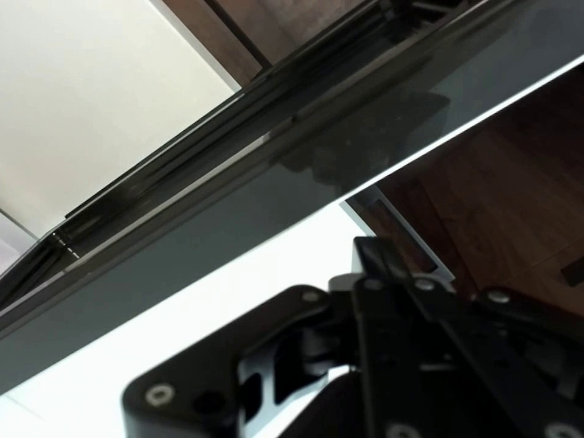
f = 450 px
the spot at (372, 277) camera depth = 5.2 in.
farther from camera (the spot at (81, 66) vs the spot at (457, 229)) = The spot at (457, 229).
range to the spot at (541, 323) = 4.3 in.
